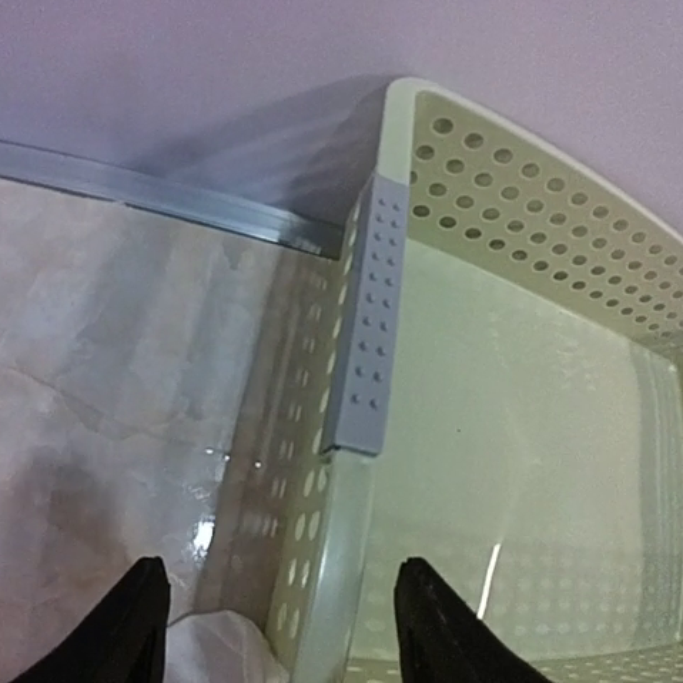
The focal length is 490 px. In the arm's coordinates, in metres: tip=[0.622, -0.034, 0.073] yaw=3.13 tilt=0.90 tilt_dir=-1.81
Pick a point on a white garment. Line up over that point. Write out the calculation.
White garment: at (213, 648)
Spot straight below the gripper: (281, 584)
Offset right in the image ≈ -0.005 m
Offset up in the image ≈ -0.028 m
Image right, in the arm's axes = (cos(yaw), sin(yaw)) = (cos(3.13), sin(3.13)) = (-1.000, 0.012)
Image up, in the arm's axes = (-sin(yaw), cos(yaw)) = (-0.012, -1.000)
Move = offset right · image right + offset up · image up = -0.005 · (-1.000, 0.012) + (-0.028) · (-0.012, -1.000) = (0.005, 0.028) m
New position = tip + move = (0.622, -0.034) + (0.005, 0.028) = (0.627, -0.006) m
Length of the move = √(0.005² + 0.028²) = 0.028 m
Lined up to begin with (within 0.02 m)? 0.028 ≥ 0.02, so no
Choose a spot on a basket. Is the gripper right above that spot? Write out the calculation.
Basket: at (545, 411)
Spot straight below the gripper: (281, 584)
Offset right in the image ≈ 0.156 m
Offset up in the image ≈ 0.066 m
Image right, in the arm's axes = (cos(yaw), sin(yaw)) = (cos(3.13), sin(3.13)) = (-1.000, 0.012)
Image up, in the arm's axes = (-sin(yaw), cos(yaw)) = (-0.012, -1.000)
Move = offset right · image right + offset up · image up = 0.156 · (-1.000, 0.012) + 0.066 · (-0.012, -1.000) = (-0.157, -0.064) m
New position = tip + move = (0.622, -0.034) + (-0.157, -0.064) = (0.465, -0.098) m
Length of the move = √((-0.157)² + (-0.064)²) = 0.170 m
Lined up (within 0.02 m)? 0.170 ≥ 0.02, so no
